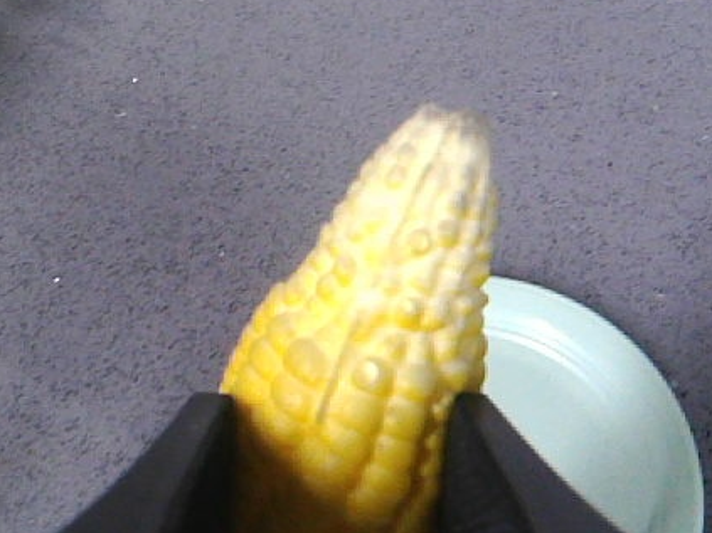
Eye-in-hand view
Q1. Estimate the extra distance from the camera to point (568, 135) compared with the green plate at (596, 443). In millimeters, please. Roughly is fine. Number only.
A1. 111

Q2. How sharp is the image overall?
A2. It is somewhat soft and grainy, with the gripper fingers at the bottom clearly blurred.

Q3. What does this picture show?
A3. A yellow ear of corn is between the dark fingers of a gripper, with a pale blue-green plate partly behind it on a dark grey speckled surface.

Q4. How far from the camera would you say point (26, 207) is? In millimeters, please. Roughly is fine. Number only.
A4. 526

